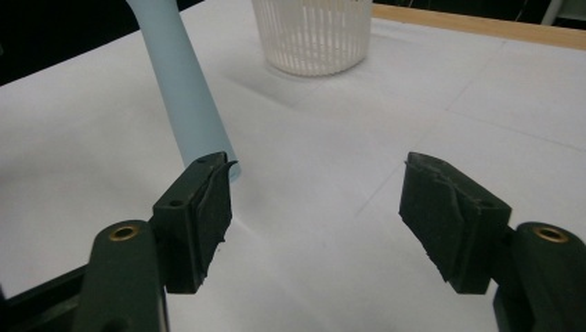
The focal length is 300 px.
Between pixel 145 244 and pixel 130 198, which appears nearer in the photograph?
pixel 145 244

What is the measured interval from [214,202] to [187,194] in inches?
0.49

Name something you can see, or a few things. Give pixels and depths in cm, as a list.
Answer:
- basket (314, 33): 28.3 cm

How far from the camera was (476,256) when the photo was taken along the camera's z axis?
0.237ft

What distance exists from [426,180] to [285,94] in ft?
0.759

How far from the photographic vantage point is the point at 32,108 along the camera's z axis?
14.09 inches

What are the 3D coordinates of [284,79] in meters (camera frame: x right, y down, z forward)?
(-0.009, -0.092, 0.323)

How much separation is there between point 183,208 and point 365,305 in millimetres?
123

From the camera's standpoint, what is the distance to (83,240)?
209 millimetres

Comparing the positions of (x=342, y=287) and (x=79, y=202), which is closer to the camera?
(x=342, y=287)

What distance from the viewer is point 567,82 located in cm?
25.4

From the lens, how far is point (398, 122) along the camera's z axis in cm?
24.9

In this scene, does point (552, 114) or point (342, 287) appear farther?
point (552, 114)

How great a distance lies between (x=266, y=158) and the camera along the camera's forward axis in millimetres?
241

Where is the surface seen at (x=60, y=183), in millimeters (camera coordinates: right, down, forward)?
(-199, 15, 255)

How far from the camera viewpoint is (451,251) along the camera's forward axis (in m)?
0.078

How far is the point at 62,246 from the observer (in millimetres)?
207

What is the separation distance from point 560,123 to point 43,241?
387 mm
